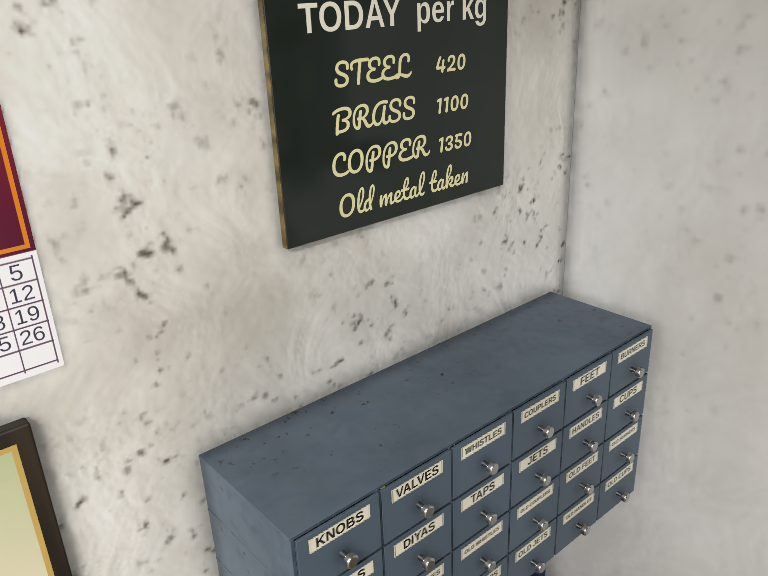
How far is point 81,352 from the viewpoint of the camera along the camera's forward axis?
0.959m

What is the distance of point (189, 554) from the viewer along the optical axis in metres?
1.175

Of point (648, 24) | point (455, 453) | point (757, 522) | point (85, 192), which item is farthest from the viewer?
point (757, 522)

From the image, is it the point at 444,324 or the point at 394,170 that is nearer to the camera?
the point at 394,170

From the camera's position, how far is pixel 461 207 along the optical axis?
138.3 centimetres

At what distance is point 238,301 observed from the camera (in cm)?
110.3

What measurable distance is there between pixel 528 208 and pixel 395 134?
1.461 ft

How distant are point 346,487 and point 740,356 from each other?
0.856 m

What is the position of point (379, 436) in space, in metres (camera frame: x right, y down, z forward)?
(-0.007, 0.242, 1.156)

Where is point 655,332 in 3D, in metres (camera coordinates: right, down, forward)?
(0.587, 0.096, 1.535)

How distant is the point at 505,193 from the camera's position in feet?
4.791

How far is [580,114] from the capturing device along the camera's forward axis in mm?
1522

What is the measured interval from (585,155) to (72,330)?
3.595 ft

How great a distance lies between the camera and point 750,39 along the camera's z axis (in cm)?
122.5

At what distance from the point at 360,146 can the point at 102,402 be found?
0.554m

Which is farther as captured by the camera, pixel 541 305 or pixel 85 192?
pixel 541 305

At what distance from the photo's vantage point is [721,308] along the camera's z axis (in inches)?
55.30

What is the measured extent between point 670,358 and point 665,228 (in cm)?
28.7

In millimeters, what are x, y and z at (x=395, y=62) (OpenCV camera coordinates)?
(19, -368, 1158)

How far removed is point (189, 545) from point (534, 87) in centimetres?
106.8

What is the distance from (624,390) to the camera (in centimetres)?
146.6

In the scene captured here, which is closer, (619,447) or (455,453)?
(455,453)

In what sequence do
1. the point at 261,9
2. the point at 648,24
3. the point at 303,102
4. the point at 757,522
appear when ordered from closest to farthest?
the point at 261,9 < the point at 303,102 < the point at 648,24 < the point at 757,522
